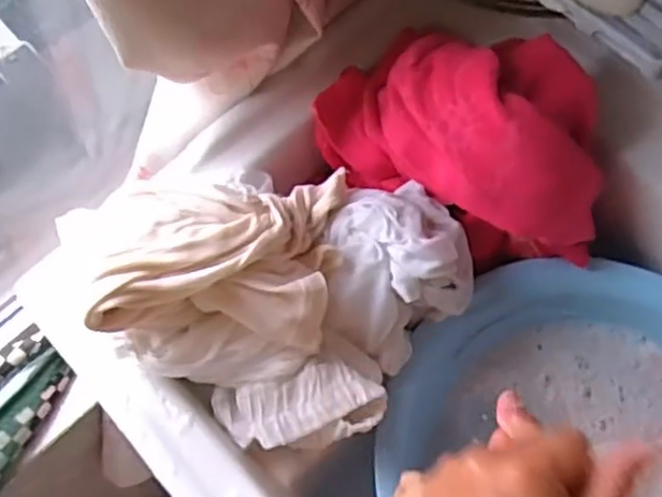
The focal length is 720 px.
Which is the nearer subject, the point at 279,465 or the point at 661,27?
the point at 661,27

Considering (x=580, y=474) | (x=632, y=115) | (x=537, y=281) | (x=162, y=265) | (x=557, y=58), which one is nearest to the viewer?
(x=580, y=474)

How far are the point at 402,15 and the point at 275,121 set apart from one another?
0.490ft

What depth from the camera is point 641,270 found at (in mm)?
625

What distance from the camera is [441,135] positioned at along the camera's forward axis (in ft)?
1.71

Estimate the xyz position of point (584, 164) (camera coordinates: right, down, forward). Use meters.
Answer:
(0.189, -0.063, 0.530)

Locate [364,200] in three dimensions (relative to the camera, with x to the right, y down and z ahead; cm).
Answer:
(2.6, -3.6, 54.5)

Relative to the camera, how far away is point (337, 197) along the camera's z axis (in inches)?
21.63

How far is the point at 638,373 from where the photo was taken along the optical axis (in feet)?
2.06

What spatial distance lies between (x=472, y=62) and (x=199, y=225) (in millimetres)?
221

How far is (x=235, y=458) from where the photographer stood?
52.1 centimetres

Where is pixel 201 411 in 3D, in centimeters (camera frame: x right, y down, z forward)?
(-9.6, 12.1, 53.8)

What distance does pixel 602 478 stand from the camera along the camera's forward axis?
0.33 meters

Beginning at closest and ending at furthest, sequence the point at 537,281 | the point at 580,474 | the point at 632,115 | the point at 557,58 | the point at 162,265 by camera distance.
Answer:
the point at 580,474 < the point at 162,265 < the point at 557,58 < the point at 632,115 < the point at 537,281

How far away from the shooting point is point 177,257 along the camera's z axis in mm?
471

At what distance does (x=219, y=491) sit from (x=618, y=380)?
355 millimetres

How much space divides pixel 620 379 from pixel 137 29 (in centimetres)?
48.4

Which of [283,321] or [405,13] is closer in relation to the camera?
[283,321]

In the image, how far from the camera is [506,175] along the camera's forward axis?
51.8cm

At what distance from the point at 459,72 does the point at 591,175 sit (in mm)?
134

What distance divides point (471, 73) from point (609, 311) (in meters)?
0.28

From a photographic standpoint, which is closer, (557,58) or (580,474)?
(580,474)

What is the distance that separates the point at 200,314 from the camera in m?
0.51
